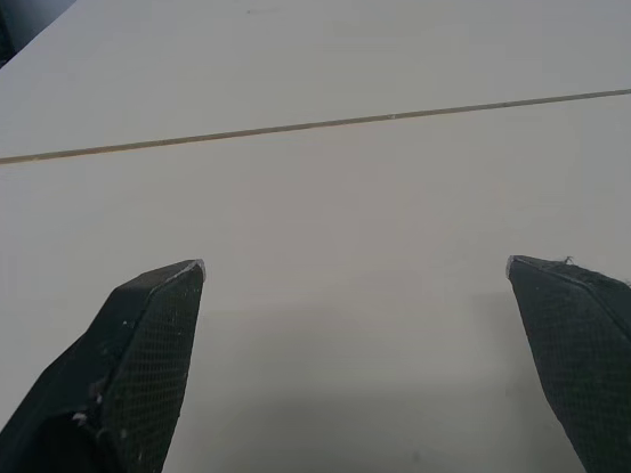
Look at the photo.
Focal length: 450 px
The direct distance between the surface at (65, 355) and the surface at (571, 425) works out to 81 mm.
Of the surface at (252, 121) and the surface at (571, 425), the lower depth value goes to the surface at (571, 425).
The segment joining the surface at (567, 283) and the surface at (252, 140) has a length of 159 mm.
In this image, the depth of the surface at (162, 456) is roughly 73 mm.
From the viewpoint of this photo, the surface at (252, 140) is 208 mm away.
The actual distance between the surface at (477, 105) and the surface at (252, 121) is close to 106 mm.
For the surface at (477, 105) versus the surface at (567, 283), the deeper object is the surface at (477, 105).
